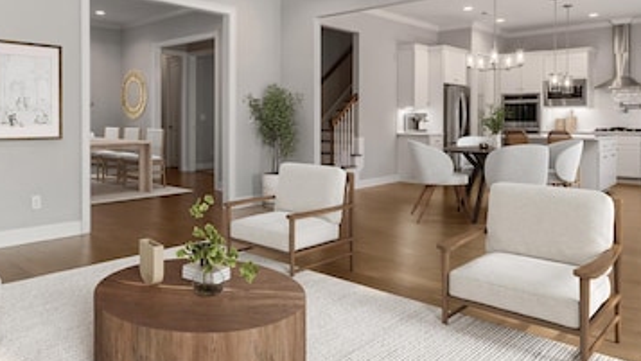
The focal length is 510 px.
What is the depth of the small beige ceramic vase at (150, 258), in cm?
250.6
